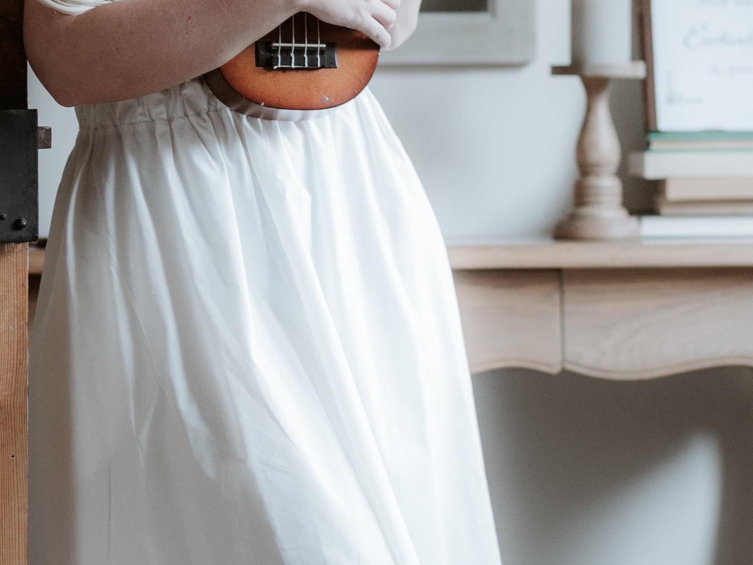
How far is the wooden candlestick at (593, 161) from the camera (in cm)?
322.5
